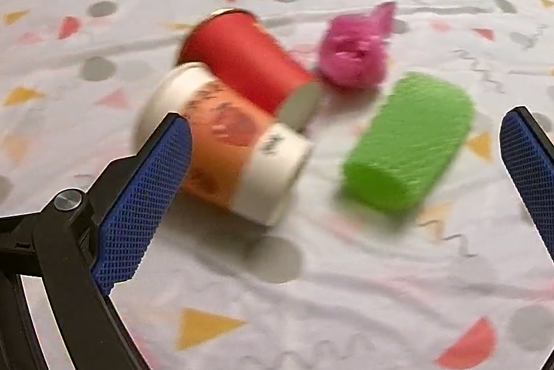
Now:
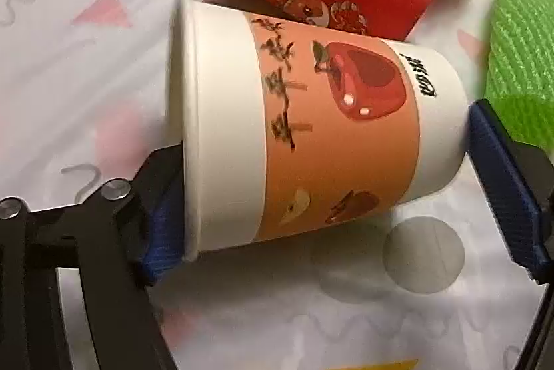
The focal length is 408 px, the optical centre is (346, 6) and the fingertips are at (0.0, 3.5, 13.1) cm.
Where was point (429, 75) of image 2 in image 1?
[281, 145]
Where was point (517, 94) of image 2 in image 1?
[368, 168]
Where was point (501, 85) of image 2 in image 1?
[352, 158]
